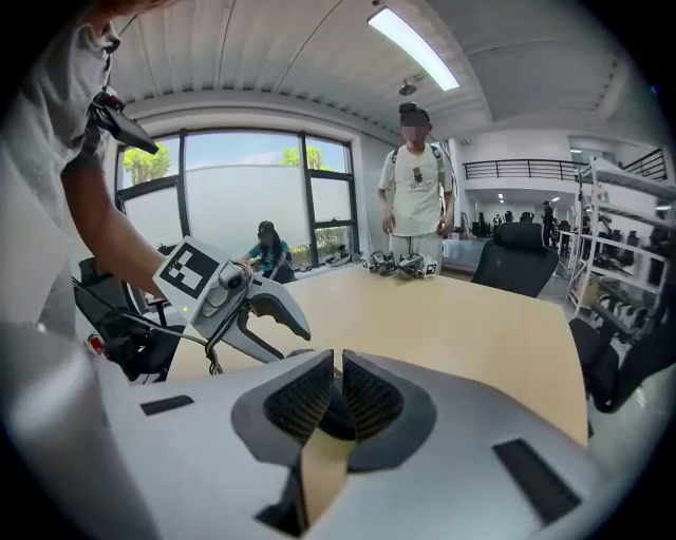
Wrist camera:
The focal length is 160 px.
In this photo, of the spot at pixel [408, 343] and the spot at pixel [279, 259], the one closer to the camera is the spot at pixel [408, 343].
Along the camera's viewing axis, the spot at pixel [250, 242] is 2.00 m out.
From the lens, the spot at pixel [265, 190] is about 1.96 m away.
The depth at the spot at pixel [314, 256] is 2.54 m.
